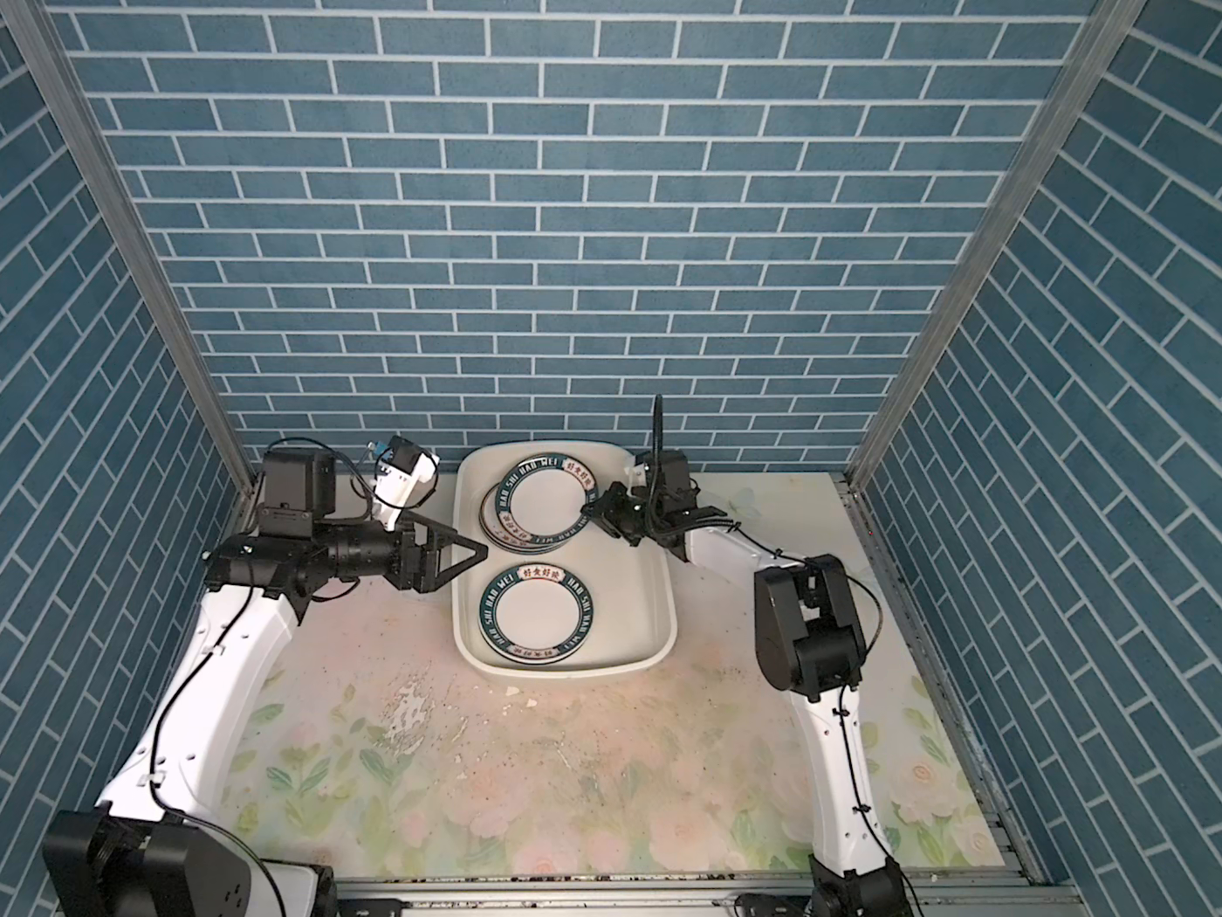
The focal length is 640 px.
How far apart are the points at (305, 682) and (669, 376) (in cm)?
77.1
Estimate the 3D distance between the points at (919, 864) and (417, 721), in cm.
67.6
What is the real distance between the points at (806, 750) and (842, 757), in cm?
3.4
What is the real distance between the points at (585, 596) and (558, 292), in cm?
47.2
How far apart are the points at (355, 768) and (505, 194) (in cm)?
81.0
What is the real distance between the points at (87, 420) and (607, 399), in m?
0.773
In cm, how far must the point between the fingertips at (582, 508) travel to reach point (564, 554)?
8.3
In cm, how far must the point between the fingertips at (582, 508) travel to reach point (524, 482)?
12.3
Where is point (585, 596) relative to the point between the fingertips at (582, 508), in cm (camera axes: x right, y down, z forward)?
-0.1, 14.2, -6.5
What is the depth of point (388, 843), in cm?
81.7
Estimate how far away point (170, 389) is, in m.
1.024
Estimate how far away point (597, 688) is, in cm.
95.8
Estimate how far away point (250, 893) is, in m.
0.475
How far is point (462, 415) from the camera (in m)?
1.162
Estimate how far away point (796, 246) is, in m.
0.931
